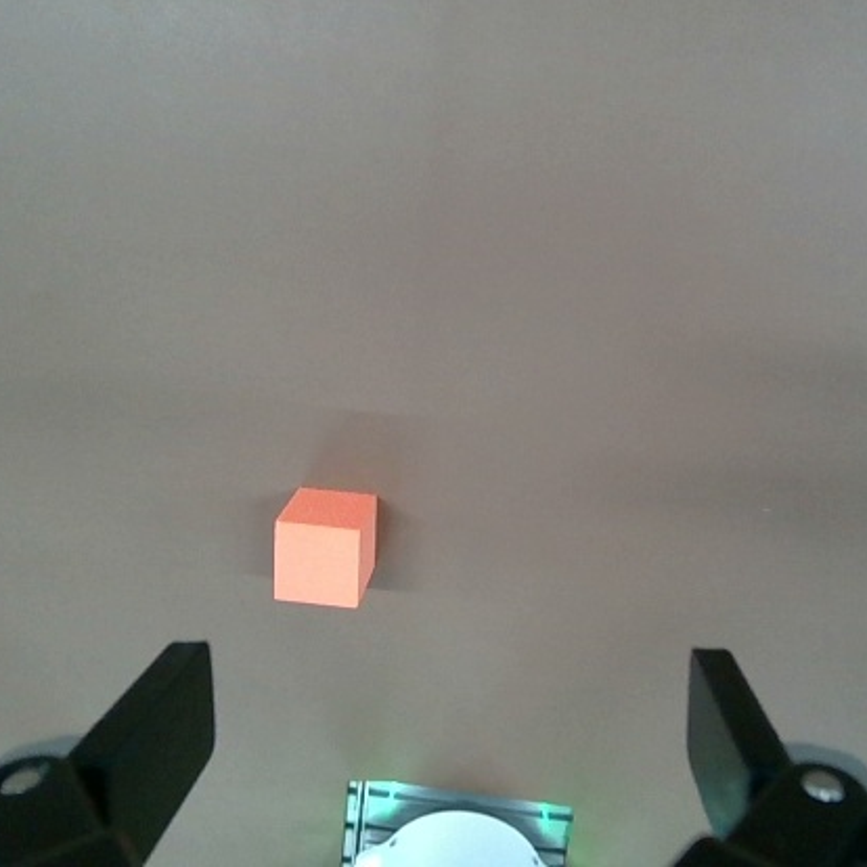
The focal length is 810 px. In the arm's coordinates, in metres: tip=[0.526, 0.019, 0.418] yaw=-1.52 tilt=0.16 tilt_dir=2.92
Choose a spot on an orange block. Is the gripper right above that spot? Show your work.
Orange block: pixel (327, 526)
Where the gripper would land: (515, 295)
Gap right in the image ≈ -0.131 m
Gap up in the image ≈ -0.154 m
Image right, in the arm's axes = (cos(yaw), sin(yaw)) = (cos(-1.52), sin(-1.52)) = (0.051, -0.999)
Image up, in the arm's axes = (-sin(yaw), cos(yaw)) = (0.999, 0.051)
Move = gap right × image right + gap up × image up = -0.131 × (0.051, -0.999) + (-0.154) × (0.999, 0.051) = (-0.161, 0.123) m
Target = tip + move = (0.526, 0.019) + (-0.161, 0.123) = (0.365, 0.142) m
Distance to move = √((-0.161)² + 0.123²) = 0.203 m
Lined up (within 0.02 m)? 0.203 ≥ 0.02, so no
